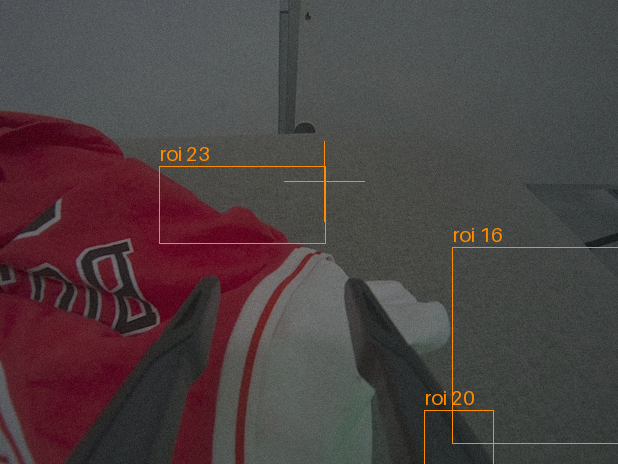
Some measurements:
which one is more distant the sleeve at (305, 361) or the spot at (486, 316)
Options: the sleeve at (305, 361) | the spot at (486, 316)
the spot at (486, 316)
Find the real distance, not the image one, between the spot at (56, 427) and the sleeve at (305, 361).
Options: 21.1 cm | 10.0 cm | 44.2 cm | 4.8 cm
10.0 cm
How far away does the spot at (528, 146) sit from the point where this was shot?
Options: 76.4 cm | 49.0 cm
76.4 cm
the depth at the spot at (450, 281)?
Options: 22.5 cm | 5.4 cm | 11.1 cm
22.5 cm
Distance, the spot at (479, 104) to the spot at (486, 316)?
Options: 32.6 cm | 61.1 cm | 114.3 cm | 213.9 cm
61.1 cm
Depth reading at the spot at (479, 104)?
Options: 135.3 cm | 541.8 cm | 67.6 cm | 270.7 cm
67.6 cm
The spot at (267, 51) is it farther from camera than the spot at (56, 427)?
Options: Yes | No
Yes
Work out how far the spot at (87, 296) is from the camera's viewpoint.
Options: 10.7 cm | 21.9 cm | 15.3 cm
15.3 cm
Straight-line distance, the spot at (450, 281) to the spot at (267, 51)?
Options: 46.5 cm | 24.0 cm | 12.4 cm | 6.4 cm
46.5 cm
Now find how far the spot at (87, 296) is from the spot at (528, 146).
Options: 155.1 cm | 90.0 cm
90.0 cm
